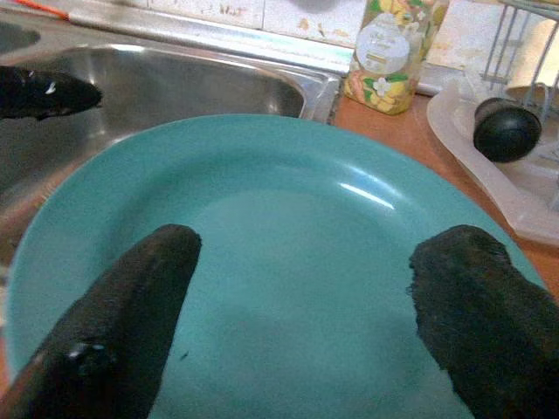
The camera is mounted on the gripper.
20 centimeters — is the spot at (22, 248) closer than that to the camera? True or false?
true
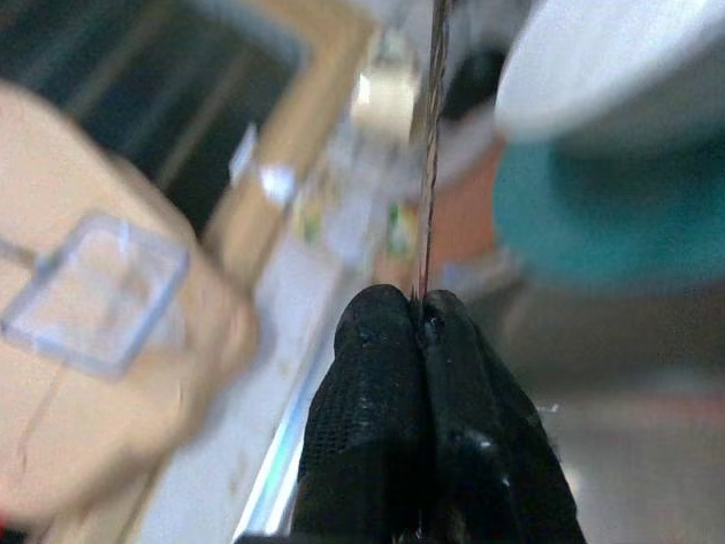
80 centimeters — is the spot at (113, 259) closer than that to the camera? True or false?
true
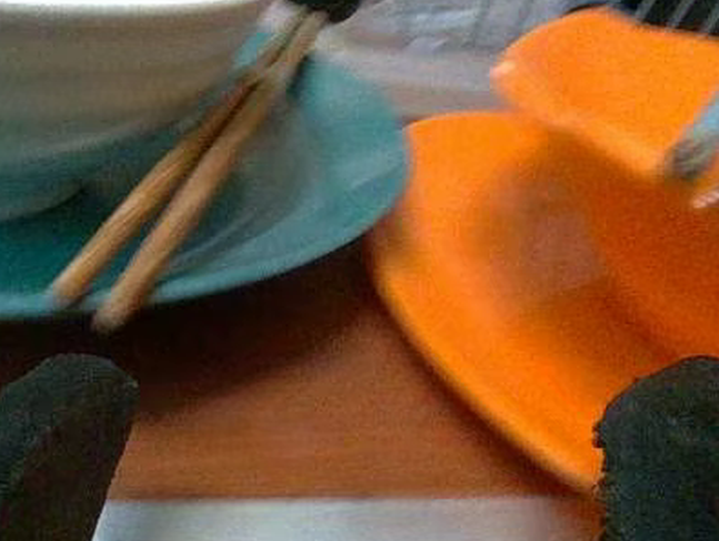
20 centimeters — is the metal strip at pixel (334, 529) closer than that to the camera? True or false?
true
